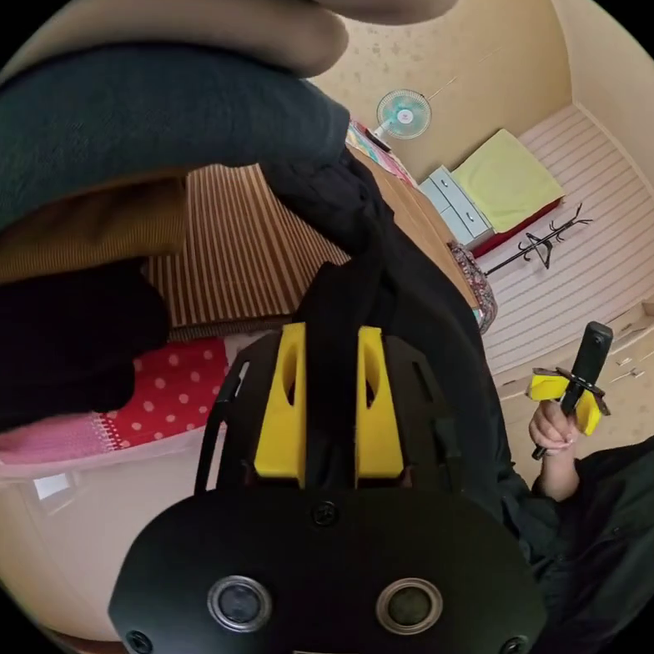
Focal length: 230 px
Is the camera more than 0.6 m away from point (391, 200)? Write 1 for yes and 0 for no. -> 1
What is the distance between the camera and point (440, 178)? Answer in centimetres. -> 264.5 cm.
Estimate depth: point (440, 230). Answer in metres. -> 1.422 m.
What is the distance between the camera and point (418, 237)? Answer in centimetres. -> 102.5 cm.
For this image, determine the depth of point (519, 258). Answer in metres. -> 2.555 m.
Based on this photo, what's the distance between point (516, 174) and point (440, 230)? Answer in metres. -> 2.240 m.
